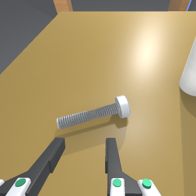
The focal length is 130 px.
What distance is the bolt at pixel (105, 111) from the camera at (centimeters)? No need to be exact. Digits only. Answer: 21
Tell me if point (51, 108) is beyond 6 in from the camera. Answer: yes
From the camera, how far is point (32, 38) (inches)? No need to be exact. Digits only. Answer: 95
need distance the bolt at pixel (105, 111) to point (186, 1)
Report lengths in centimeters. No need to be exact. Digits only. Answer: 153
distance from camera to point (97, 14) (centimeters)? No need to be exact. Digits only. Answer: 54
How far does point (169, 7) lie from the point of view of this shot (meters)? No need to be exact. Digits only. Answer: 1.52
